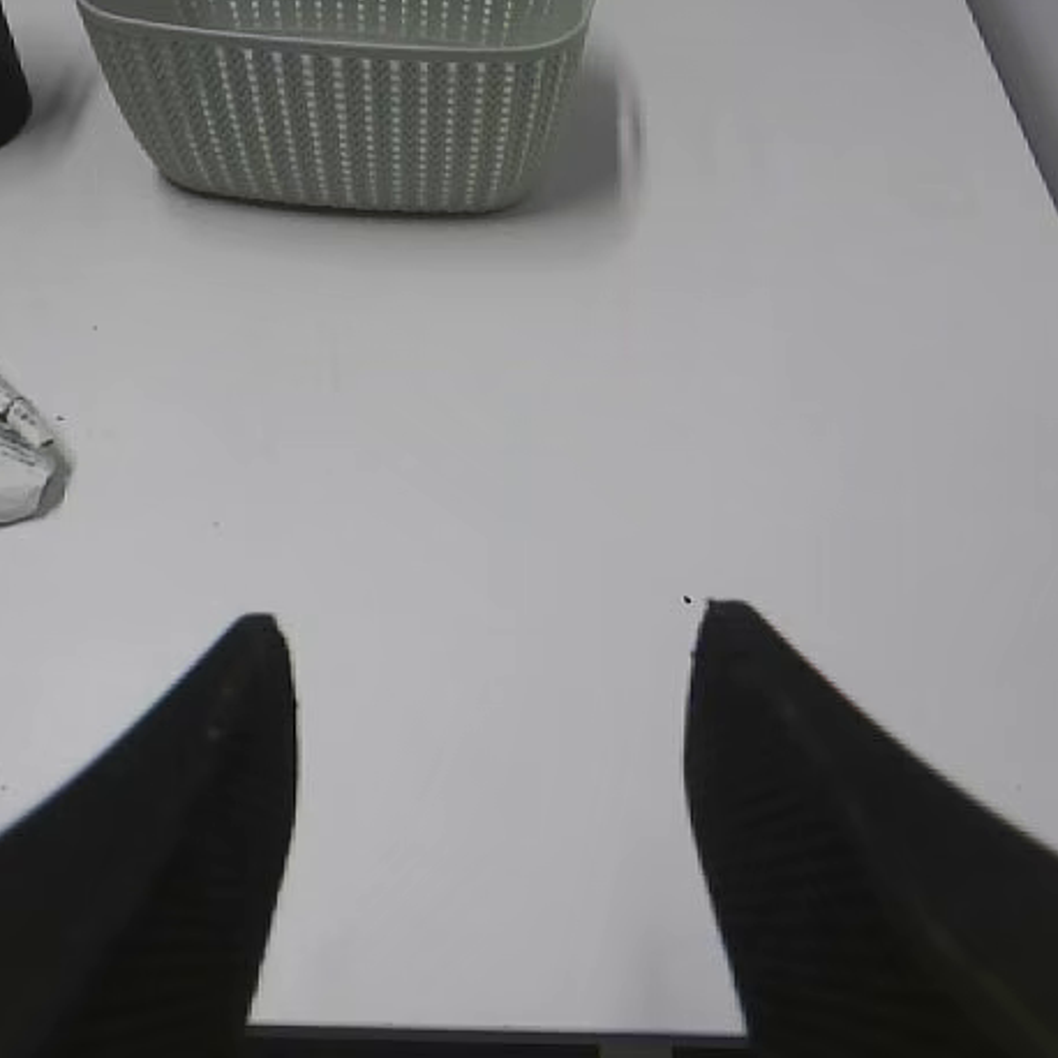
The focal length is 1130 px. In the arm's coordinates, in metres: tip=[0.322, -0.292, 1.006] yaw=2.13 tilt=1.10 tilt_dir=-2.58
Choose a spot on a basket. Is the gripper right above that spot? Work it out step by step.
Basket: at (343, 77)
Where the gripper would land: below the picture
Error right in the picture ≈ -0.050 m
Error up in the picture ≈ 0.325 m
Picture right, in the arm's axes = (cos(yaw), sin(yaw)) = (cos(2.13), sin(2.13)) = (-0.531, 0.848)
Picture up, in the arm's axes = (-sin(yaw), cos(yaw)) = (-0.848, -0.531)
Move = error right × picture right + error up × picture up = -0.050 × (-0.531, 0.848) + 0.325 × (-0.848, -0.531) = (-0.249, -0.215) m
Target = tip + move = (0.322, -0.292) + (-0.249, -0.215) = (0.073, -0.507) m
Length of the move = √((-0.249)² + (-0.215)²) = 0.329 m
Lined up (within 0.02 m)? 0.329 ≥ 0.02, so no
